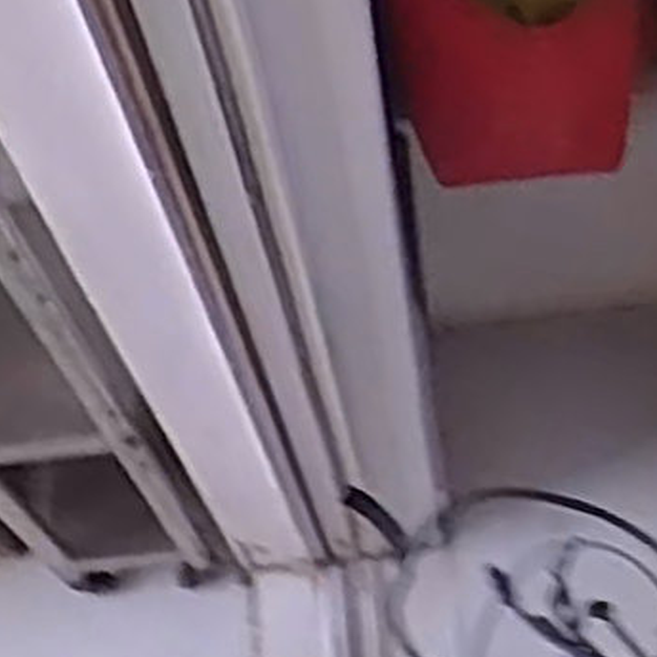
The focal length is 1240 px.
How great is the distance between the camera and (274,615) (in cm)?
149.5

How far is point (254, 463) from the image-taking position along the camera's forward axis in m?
1.229

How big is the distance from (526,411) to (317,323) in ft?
2.098

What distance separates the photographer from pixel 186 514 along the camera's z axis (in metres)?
1.382

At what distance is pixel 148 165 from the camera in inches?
32.46

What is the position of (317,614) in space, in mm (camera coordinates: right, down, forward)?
(-12, 341, 1469)

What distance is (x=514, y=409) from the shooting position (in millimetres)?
1603

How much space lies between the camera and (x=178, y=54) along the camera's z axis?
750mm

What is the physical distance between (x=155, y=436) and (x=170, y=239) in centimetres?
36.1

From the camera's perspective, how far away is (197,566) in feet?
4.891

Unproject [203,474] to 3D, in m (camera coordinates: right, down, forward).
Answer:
(-0.126, 0.150, 1.274)

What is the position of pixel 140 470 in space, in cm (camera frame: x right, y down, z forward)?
(-18.6, 14.3, 125.4)

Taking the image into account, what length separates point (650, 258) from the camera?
142.9cm

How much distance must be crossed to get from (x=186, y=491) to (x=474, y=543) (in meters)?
0.356

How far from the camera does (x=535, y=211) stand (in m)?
1.322

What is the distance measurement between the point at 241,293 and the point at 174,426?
0.249 meters

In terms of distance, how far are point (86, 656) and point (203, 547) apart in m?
0.235

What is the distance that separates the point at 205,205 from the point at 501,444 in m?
0.814
